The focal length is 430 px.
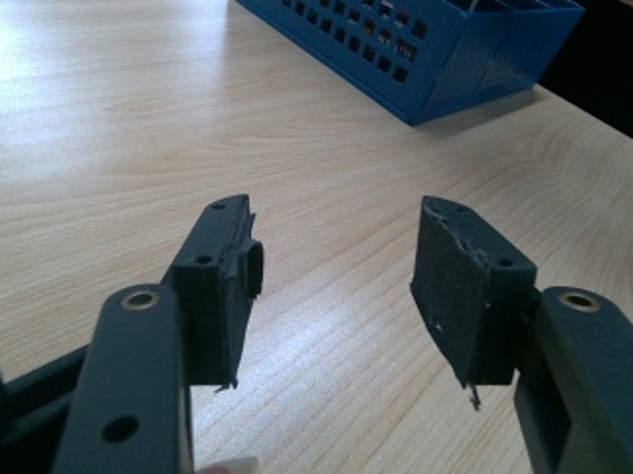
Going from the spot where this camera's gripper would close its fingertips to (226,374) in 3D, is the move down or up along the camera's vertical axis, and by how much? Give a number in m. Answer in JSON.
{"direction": "down", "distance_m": 0.031}

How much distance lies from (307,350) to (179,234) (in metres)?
0.082

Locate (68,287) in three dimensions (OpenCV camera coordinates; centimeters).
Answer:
(-9.9, 2.0, 16.9)

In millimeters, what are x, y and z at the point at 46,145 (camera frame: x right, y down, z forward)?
(-140, -48, 219)

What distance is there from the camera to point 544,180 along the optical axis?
346 mm

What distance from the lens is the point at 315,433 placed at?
157 millimetres

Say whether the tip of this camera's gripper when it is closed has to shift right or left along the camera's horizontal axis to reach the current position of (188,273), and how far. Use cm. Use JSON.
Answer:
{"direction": "left", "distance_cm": 2.6}

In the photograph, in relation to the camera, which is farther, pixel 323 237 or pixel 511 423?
pixel 323 237

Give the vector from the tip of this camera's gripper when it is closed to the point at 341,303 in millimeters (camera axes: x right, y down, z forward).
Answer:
(9, 36, 94)

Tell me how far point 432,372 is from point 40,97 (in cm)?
25.9

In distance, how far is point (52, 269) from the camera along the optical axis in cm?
17.2

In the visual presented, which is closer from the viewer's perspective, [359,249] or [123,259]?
[123,259]

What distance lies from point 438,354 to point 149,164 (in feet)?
0.579

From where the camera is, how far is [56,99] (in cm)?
24.8

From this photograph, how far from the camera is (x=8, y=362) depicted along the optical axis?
0.143m

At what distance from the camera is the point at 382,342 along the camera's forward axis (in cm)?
19.3

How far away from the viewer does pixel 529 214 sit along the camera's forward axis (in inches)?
11.98

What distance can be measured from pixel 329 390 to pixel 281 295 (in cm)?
4.8

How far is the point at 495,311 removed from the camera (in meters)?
0.078

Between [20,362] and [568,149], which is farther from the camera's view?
[568,149]

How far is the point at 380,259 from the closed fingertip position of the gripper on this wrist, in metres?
0.127

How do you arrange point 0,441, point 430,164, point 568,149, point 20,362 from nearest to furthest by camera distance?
point 0,441
point 20,362
point 430,164
point 568,149

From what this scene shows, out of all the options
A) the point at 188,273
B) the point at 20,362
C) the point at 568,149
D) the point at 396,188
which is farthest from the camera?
the point at 568,149

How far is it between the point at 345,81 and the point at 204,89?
13.0 cm

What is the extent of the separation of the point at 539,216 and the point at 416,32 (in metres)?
0.162

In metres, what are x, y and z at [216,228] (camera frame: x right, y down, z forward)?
(-0.021, -0.002, 0.091)

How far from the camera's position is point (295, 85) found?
34.1 cm
